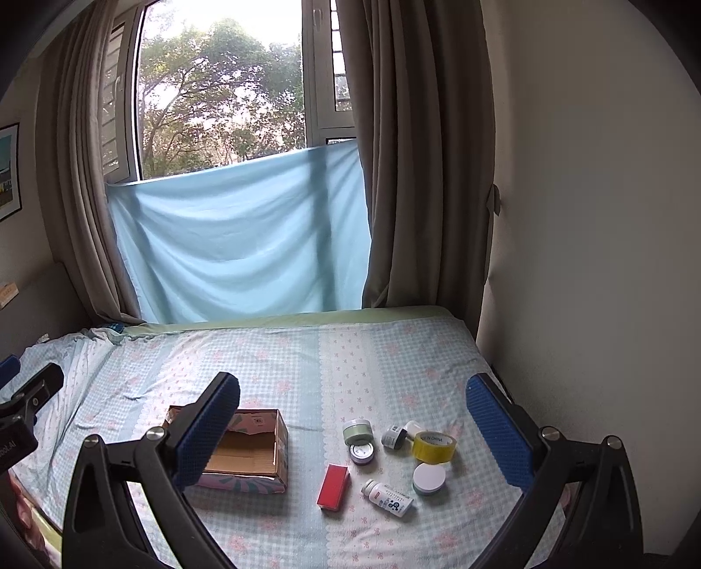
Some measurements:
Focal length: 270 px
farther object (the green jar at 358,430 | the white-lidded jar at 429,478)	The green jar
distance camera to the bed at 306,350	0.854 metres
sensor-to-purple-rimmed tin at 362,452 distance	0.521 metres
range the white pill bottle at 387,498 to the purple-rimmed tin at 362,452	0.126 metres
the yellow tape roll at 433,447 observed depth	0.466 metres
